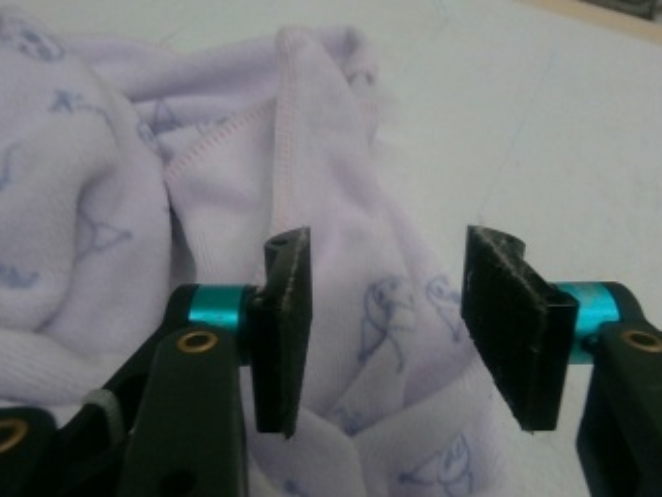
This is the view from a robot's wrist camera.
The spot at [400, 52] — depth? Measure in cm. 26.5 cm.
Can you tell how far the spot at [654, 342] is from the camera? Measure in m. 0.065 m from the camera.
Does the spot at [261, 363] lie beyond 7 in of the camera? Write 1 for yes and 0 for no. 0
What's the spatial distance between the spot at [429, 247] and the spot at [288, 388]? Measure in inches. Just about 4.6 in.
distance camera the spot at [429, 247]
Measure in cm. Maybe 17.9 cm.
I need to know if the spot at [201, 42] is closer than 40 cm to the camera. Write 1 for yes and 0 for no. 1
